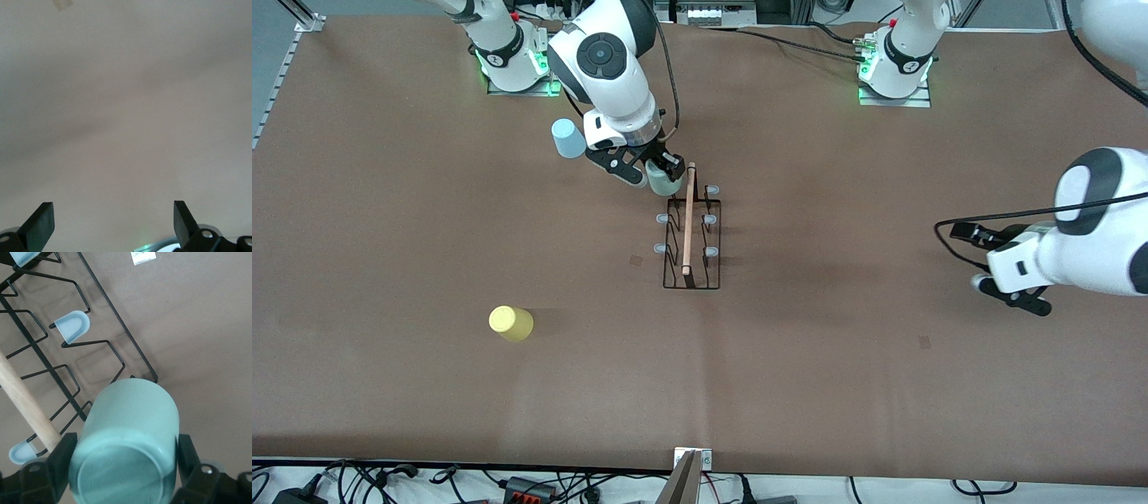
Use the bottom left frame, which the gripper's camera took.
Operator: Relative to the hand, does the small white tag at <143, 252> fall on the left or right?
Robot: right
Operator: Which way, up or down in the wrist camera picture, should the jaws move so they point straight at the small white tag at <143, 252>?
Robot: up
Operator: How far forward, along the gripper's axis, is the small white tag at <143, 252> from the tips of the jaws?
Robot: about 16.1 centimetres
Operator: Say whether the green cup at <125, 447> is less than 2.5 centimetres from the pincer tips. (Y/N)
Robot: N
